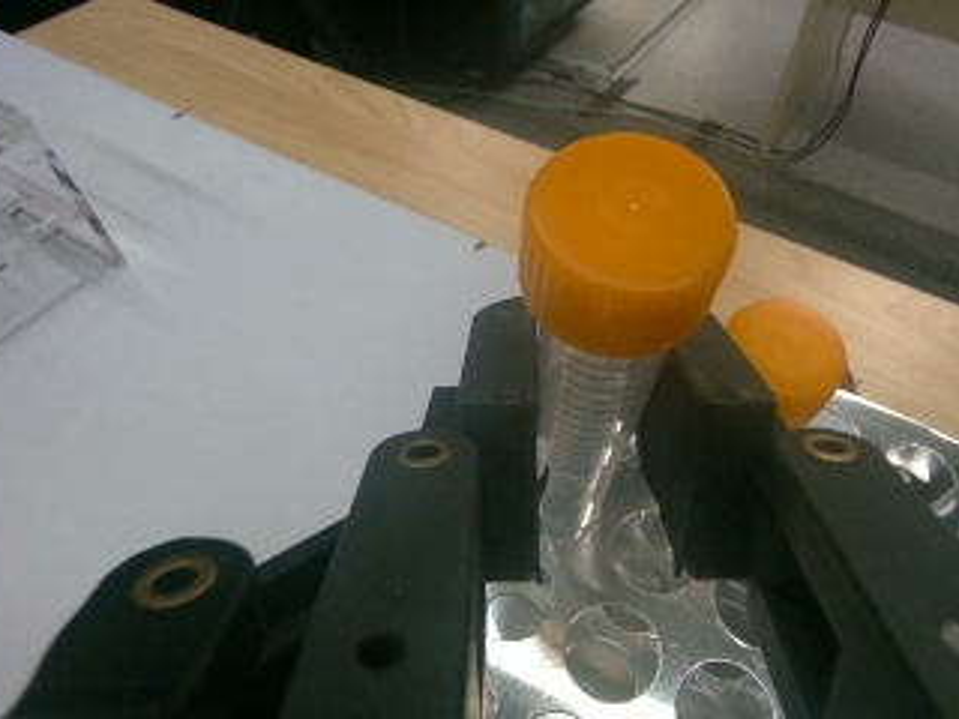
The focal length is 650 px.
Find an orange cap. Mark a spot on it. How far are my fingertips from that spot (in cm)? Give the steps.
Where the fingertips would meet: pixel (593, 397), depth ≈ 11.2 cm
Orange cap: pixel (627, 244), depth ≈ 5.6 cm
Forward = object depth - fingertip depth = 5.6 - 11.2 = -5.6 cm
Right of the fingertips ≈ -0.1 cm
Down from the fingertips ≈ -1.6 cm
Distance = √(forward² + right² + down²) = √((-5.6)² + (-0.1)² + (-1.6)²) = 5.8 cm
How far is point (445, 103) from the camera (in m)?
1.554
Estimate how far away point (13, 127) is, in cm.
23.2
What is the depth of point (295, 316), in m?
0.275
